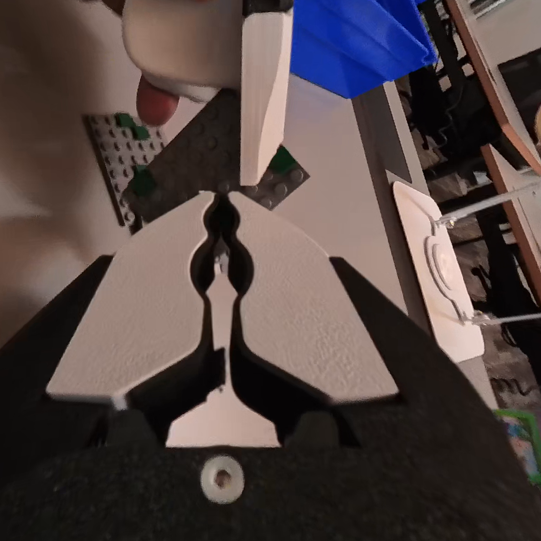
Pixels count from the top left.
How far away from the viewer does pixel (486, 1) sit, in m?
Approx. 4.209 m.

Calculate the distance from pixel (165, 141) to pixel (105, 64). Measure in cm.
Approx. 5.7 cm.

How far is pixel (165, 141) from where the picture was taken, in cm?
Approx. 21.3 cm.

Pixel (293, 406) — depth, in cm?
Approx. 7.3 cm.

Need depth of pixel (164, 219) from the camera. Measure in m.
Approx. 0.105 m.

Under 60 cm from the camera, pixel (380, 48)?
Yep.

